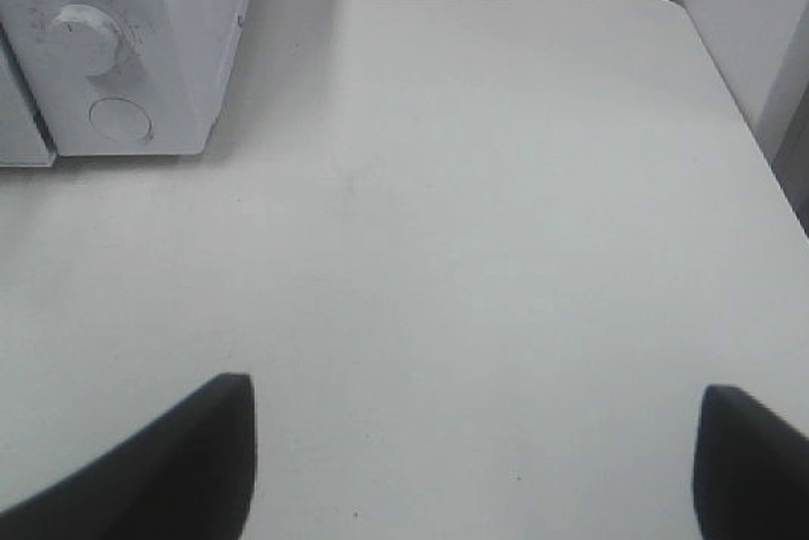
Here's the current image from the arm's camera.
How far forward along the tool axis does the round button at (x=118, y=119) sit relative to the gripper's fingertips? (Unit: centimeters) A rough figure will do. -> 38 cm.
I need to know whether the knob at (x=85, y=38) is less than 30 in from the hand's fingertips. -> Yep.
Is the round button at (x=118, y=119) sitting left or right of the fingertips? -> Left.
